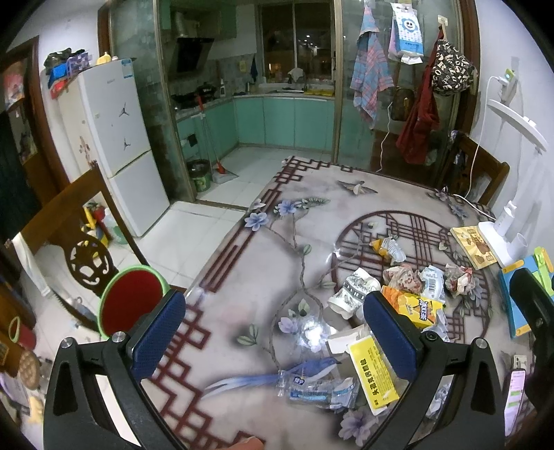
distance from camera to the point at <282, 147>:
2.75 m
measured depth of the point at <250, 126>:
2.66 m
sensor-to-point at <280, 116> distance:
2.45 m
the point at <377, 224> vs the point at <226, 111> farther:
the point at <226, 111>
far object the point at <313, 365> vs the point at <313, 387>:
the point at <313, 365>
